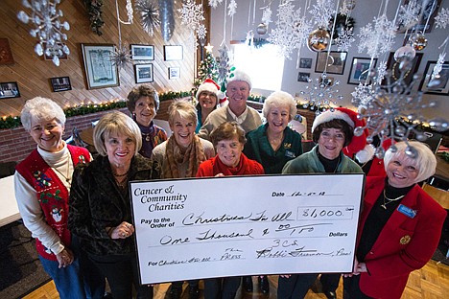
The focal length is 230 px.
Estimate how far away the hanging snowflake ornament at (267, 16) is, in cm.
251.2
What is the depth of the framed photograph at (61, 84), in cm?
413.9
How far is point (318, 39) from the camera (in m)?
1.794
